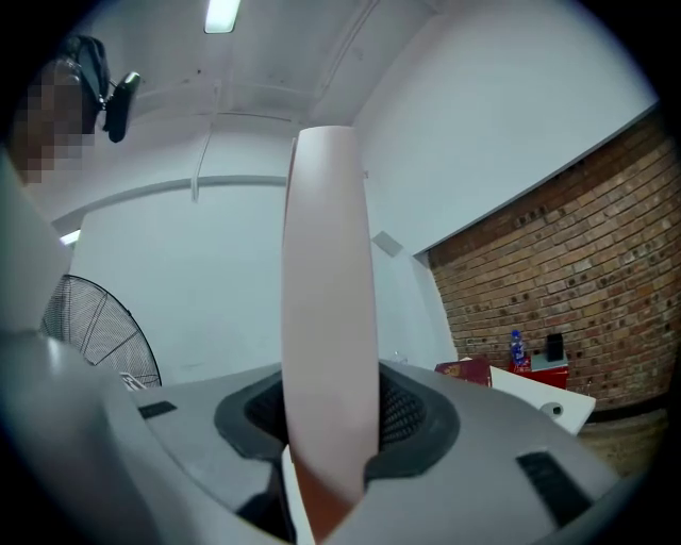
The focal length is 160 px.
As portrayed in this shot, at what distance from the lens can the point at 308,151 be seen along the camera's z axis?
3.60 inches

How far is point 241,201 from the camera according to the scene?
2.927 ft

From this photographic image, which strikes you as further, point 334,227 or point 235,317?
point 235,317

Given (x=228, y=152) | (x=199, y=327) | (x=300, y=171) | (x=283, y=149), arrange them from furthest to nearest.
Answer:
(x=283, y=149), (x=228, y=152), (x=199, y=327), (x=300, y=171)

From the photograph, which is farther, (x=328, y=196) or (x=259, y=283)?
(x=259, y=283)

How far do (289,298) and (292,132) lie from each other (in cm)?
186.4

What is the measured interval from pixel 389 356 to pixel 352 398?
106.6cm

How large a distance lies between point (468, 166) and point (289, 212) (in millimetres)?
1134

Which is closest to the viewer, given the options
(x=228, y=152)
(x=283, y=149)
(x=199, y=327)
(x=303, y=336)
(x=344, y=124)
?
(x=303, y=336)

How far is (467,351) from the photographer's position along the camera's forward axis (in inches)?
35.42

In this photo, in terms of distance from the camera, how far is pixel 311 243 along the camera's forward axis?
2.93 inches

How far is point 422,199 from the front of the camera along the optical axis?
39.10 inches

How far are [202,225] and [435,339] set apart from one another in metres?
1.656

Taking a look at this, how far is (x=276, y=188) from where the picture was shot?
1026mm

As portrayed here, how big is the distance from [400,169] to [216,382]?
57.42 inches

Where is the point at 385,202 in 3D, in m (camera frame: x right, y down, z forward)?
(0.390, -0.605, 1.285)

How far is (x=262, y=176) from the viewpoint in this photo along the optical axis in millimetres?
955

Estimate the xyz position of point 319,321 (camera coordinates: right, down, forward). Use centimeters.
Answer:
(-0.9, 2.1, 6.6)

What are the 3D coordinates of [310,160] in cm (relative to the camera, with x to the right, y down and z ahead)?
(-1.9, -7.2, 8.9)

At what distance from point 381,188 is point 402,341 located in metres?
1.258

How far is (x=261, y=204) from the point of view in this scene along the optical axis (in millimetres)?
943

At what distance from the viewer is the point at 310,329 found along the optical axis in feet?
0.214
